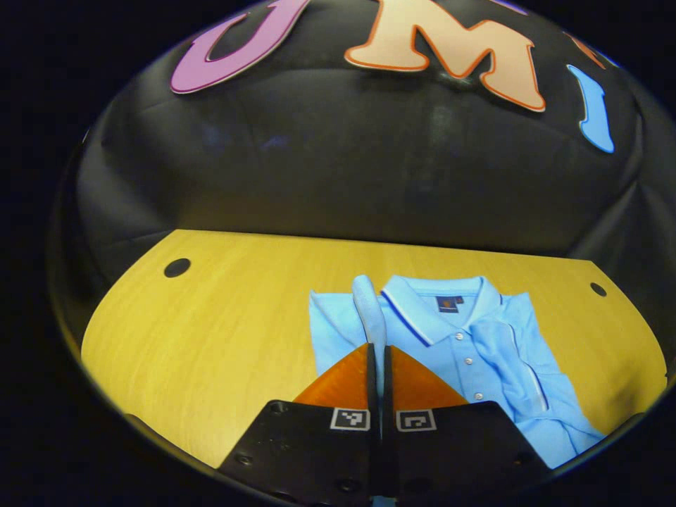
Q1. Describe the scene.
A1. A light blue polo shirt lies on a yellowish wood-look table, with a gripper's orange-and-black fingers reaching over it. Behind the table is a black backdrop decorated with large colourful letters. The view is through a wide, rounded lens with dark corners.

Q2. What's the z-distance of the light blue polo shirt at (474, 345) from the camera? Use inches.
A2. approx. 6.8 in

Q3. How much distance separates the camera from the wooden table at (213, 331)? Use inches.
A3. approx. 7.8 in

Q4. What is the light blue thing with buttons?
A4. It is a short-sleeved polo shirt with a collar.

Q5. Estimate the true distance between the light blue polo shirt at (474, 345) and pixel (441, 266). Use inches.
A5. approx. 6.2 in

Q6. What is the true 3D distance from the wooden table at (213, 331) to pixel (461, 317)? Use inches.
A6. approx. 10.6 in

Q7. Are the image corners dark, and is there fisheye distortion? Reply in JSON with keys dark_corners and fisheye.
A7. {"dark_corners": true, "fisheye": true}

